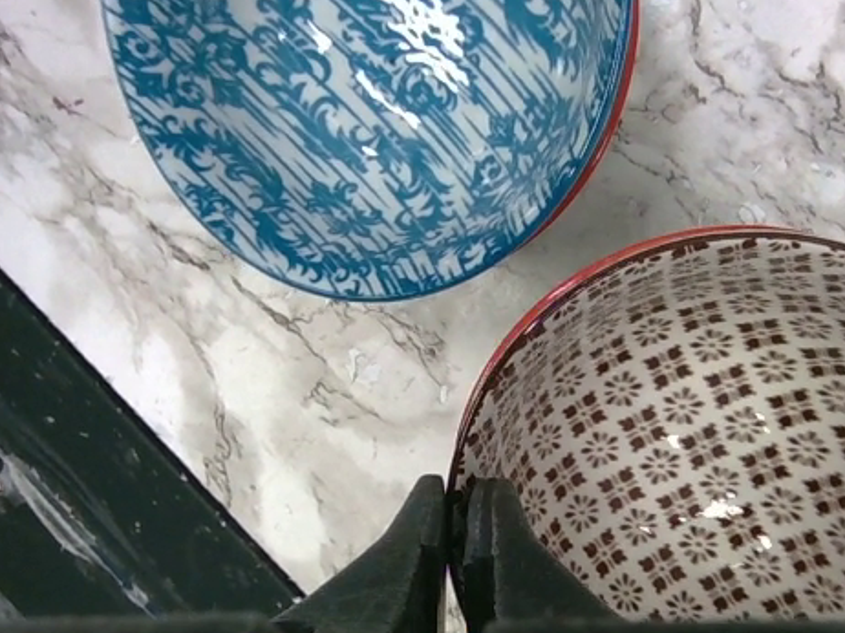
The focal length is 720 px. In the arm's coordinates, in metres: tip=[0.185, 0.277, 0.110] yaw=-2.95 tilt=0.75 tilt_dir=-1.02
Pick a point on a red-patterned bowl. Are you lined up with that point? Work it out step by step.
Red-patterned bowl: at (752, 436)
Where the gripper would land, going straight down: (494, 462)
Error right in the picture ≈ 0.058 m
Error up in the picture ≈ 0.002 m
Picture right, in the arm's axes = (cos(yaw), sin(yaw)) = (cos(-2.95), sin(-2.95)) = (-0.982, -0.190)
Picture up, in the arm's axes = (-sin(yaw), cos(yaw)) = (0.190, -0.982)
Move = error right × picture right + error up × picture up = 0.058 × (-0.982, -0.190) + 0.002 × (0.190, -0.982) = (-0.057, -0.013) m
Goal = tip + move = (0.185, 0.277) + (-0.057, -0.013) = (0.128, 0.264) m
Length of the move = √((-0.057)² + (-0.013)²) = 0.058 m
Lined up (within 0.02 m)? 0.058 ≥ 0.02, so no
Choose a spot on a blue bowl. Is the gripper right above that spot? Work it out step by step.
Blue bowl: at (366, 105)
Where the gripper would land, going straight down: (494, 462)
Error right in the picture ≈ -0.044 m
Error up in the picture ≈ 0.088 m
Picture right, in the arm's axes = (cos(yaw), sin(yaw)) = (cos(-2.95), sin(-2.95)) = (-0.982, -0.190)
Picture up, in the arm's axes = (-sin(yaw), cos(yaw)) = (0.190, -0.982)
Move = error right × picture right + error up × picture up = -0.044 × (-0.982, -0.190) + 0.088 × (0.190, -0.982) = (0.060, -0.078) m
Goal = tip + move = (0.185, 0.277) + (0.060, -0.078) = (0.245, 0.199) m
Length of the move = √(0.060² + (-0.078)²) = 0.098 m
Lined up (within 0.02 m)? 0.098 ≥ 0.02, so no
